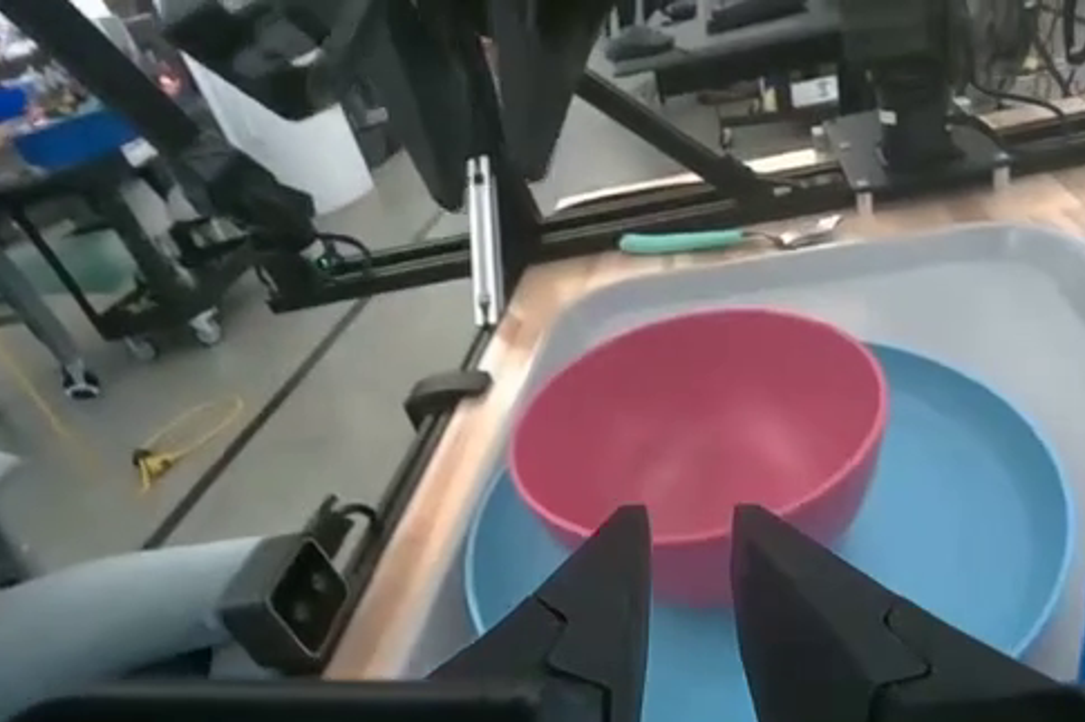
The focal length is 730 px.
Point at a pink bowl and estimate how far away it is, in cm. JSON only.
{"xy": [699, 437], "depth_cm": 33.6}
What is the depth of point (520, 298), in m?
0.64
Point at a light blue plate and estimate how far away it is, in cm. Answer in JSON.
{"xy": [976, 557], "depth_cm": 28.3}
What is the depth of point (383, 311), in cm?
304.3
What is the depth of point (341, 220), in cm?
396.8
